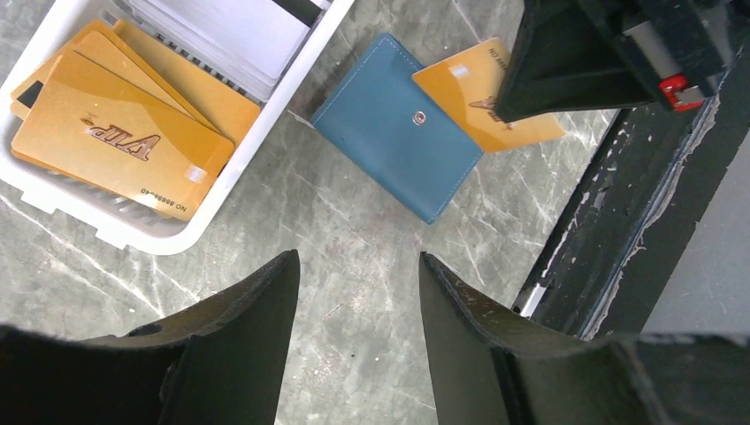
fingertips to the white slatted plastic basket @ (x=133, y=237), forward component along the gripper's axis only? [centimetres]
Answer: 3.1 cm
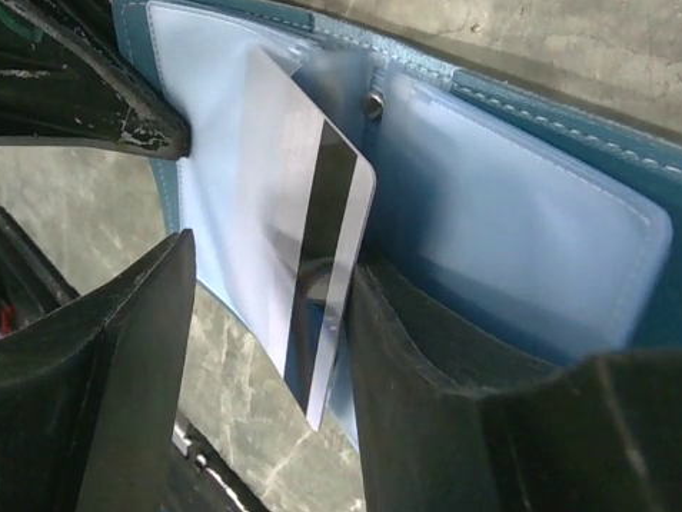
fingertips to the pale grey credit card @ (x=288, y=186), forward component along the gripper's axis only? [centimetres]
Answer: 0.8 cm
